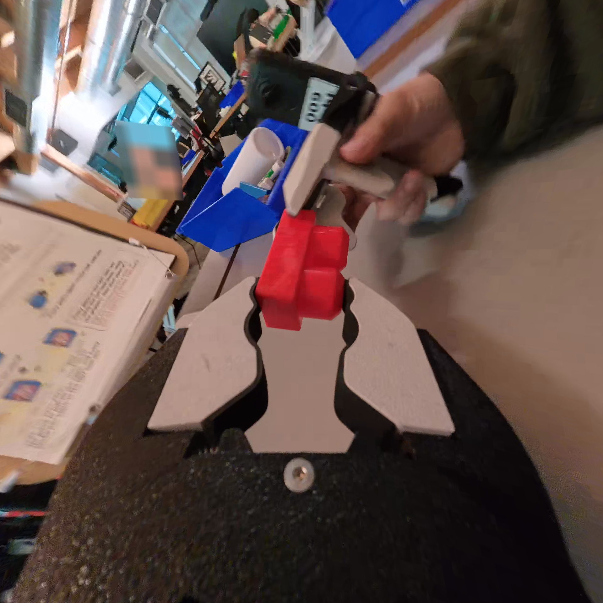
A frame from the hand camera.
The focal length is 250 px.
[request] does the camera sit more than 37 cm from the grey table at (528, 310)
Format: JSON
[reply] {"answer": false}
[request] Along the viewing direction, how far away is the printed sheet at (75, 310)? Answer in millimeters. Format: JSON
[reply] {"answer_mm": 327}
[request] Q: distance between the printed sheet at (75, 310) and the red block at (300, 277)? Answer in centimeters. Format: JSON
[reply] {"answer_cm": 36.0}
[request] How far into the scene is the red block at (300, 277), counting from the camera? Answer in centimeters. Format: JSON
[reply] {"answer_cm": 11.9}
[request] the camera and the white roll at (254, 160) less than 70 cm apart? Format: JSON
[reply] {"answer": true}
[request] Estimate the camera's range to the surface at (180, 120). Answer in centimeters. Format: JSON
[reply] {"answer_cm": 406.0}
